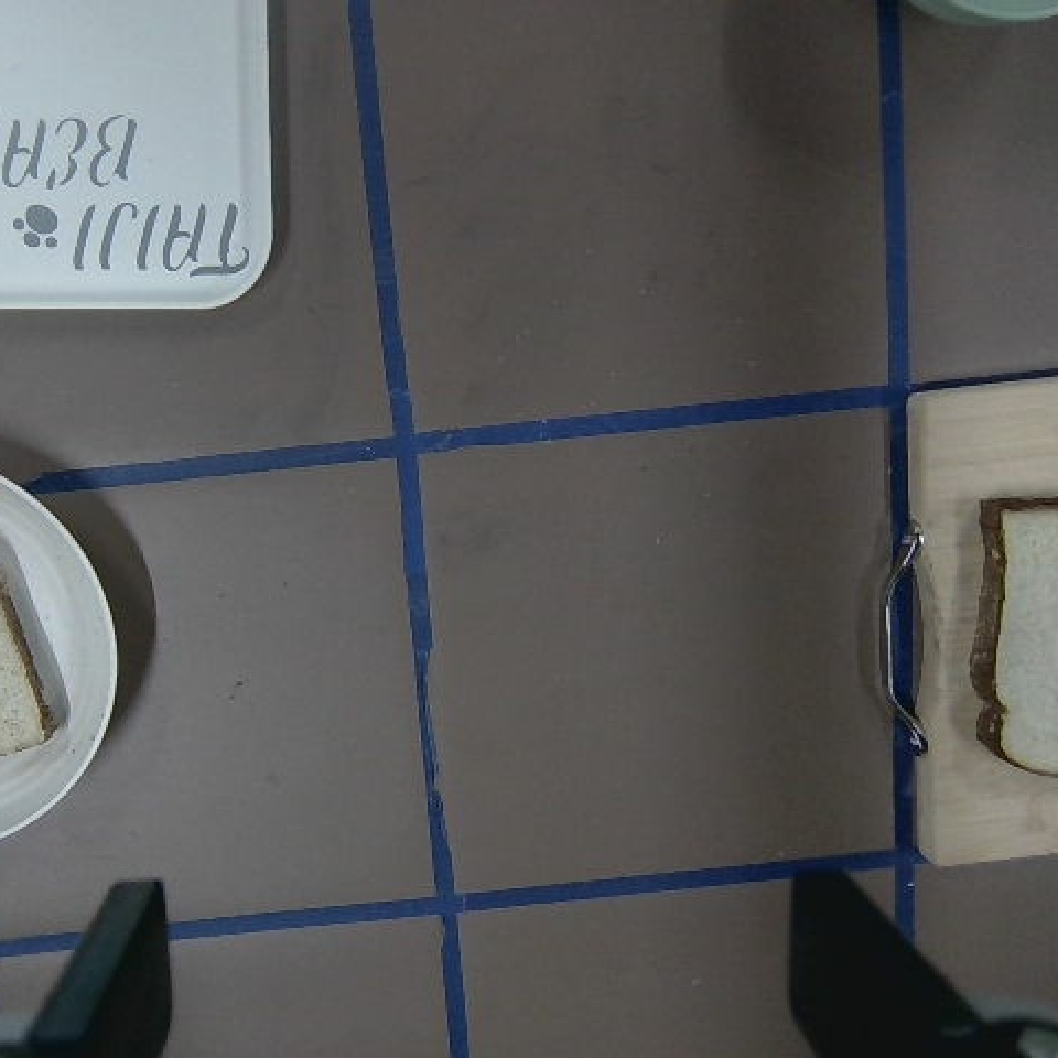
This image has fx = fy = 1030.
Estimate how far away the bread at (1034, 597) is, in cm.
49.8
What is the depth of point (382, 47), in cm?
45.7
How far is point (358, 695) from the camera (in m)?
0.510
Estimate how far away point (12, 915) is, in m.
0.531
